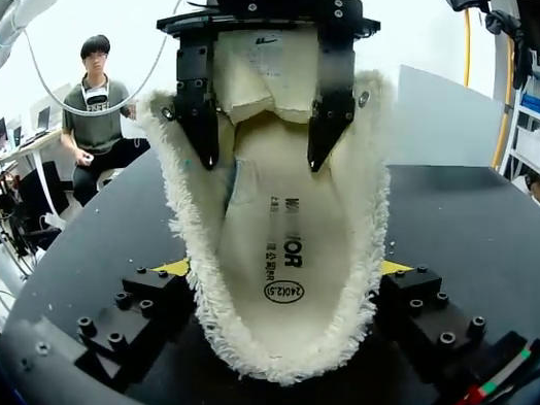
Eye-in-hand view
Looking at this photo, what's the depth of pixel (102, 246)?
139 mm
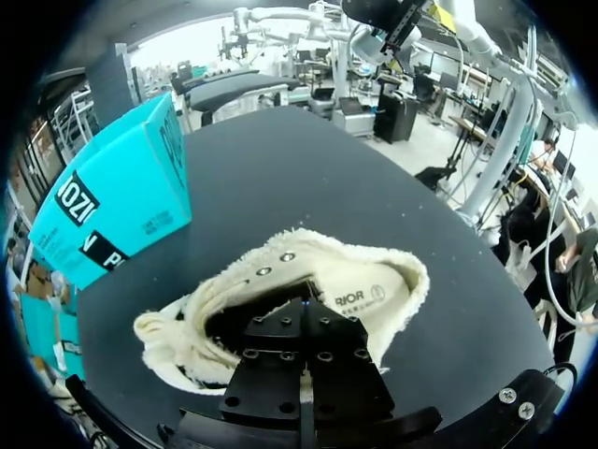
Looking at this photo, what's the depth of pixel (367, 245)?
227 mm
